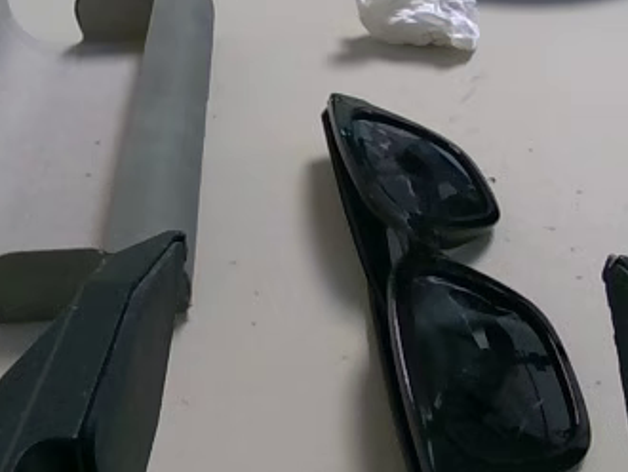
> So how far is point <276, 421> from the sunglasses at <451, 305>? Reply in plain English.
Best guess: 2.2 in.
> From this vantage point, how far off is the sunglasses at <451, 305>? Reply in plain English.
About 8.2 in from the camera.
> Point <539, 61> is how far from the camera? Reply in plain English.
Somewhere near 12.1 in.
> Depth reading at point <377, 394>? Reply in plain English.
Approximately 8.0 in.
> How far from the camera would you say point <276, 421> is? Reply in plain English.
The camera is 7.8 in from point <276, 421>.
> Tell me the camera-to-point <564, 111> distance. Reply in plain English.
Roughly 11.2 in from the viewpoint.
